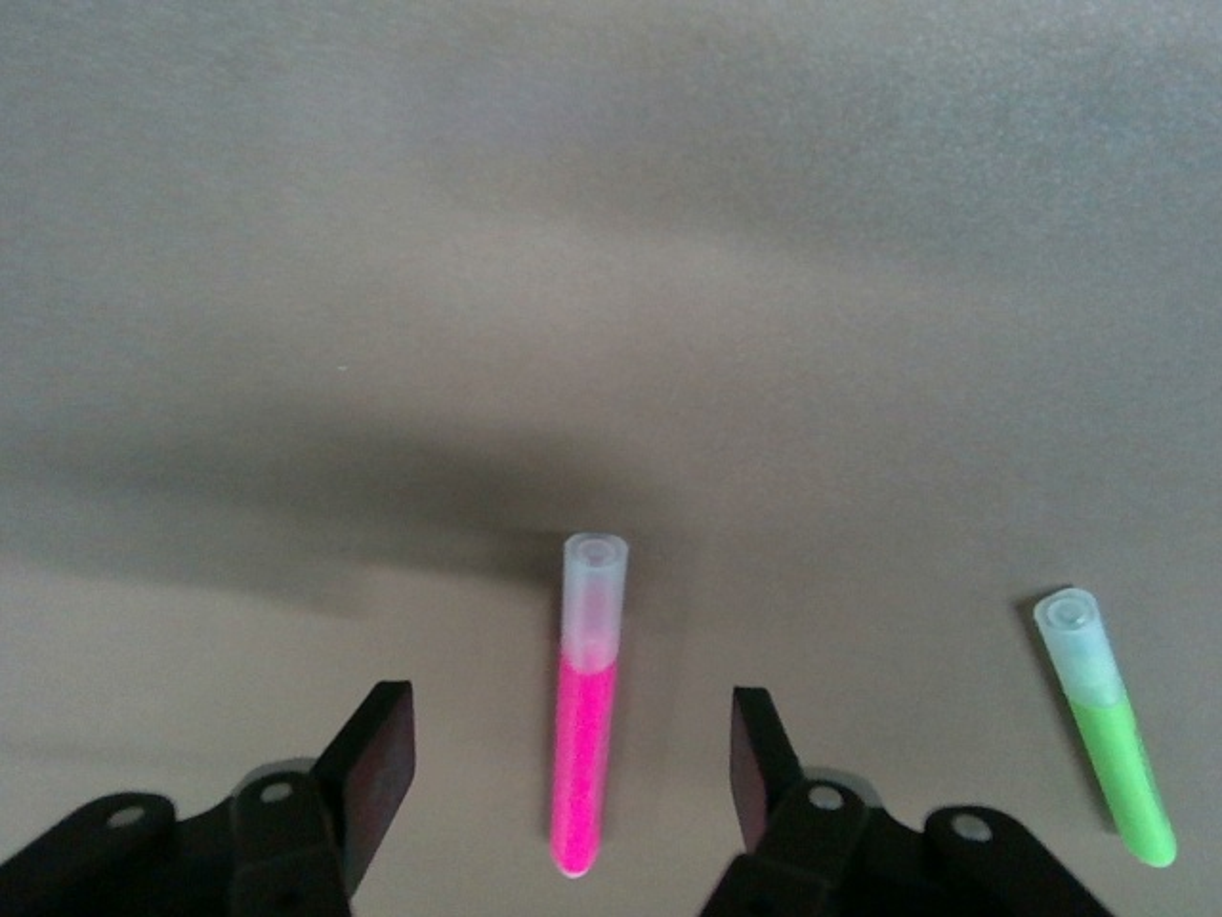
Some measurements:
**Question:** Edge to edge, how wide is the pink marker at (596, 558)?
**Answer:** 1.5 centimeters

**Question:** What's the depth of the pink marker at (596, 558) in this frame?
**Answer:** 18.1 centimeters

